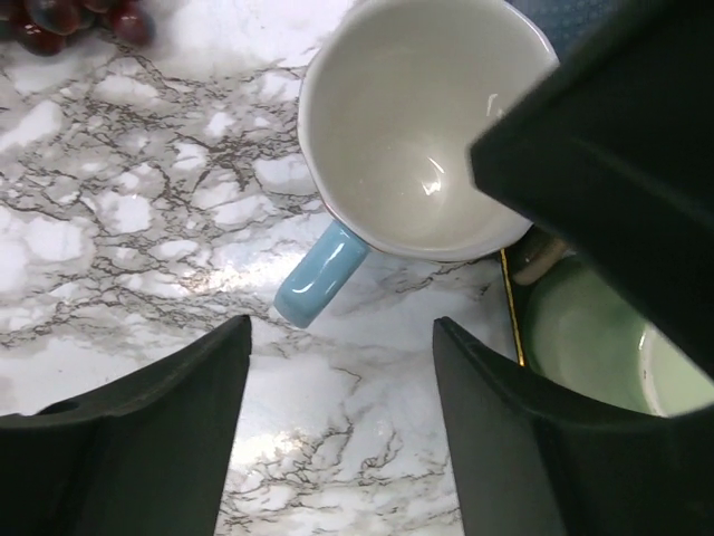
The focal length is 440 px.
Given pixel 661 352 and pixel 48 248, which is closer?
pixel 661 352

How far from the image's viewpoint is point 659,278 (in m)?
0.07

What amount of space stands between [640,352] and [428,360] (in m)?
0.11

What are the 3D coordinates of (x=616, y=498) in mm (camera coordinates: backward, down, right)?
(-49, 25, 29)

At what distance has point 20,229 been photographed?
0.24 m

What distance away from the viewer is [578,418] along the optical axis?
66mm

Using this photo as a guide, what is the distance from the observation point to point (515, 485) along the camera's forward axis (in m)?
0.07

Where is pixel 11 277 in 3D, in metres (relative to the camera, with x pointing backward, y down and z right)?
(-0.238, 0.002, -0.192)

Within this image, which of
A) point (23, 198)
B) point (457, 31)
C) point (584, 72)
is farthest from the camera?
point (23, 198)

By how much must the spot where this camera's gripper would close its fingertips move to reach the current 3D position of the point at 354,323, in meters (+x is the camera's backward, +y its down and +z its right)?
(-0.090, 0.009, 0.003)

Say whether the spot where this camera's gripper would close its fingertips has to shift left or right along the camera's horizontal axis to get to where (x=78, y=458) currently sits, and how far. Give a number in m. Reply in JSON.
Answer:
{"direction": "left", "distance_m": 0.032}

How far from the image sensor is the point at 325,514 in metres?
0.24

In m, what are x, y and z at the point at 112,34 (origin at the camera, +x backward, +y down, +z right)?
(-0.239, -0.132, -0.137)

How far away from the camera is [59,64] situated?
239 millimetres

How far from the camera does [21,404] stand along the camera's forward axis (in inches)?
9.38

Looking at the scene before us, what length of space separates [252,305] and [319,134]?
130mm

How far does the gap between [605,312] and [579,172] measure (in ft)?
0.37

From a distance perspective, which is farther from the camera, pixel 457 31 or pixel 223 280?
pixel 223 280

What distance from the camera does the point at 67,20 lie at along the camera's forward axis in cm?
19.6

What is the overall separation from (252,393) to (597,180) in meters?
0.21

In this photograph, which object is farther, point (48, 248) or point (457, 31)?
point (48, 248)

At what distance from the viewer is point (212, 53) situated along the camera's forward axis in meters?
0.24

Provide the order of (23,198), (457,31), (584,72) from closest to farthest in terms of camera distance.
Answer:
(584,72) → (457,31) → (23,198)

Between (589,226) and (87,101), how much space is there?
265 millimetres

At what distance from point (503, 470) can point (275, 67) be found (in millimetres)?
232

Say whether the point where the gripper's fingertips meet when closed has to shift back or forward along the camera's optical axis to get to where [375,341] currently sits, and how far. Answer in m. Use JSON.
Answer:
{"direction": "forward", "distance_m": 0.090}

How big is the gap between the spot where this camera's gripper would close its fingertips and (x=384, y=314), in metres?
0.09
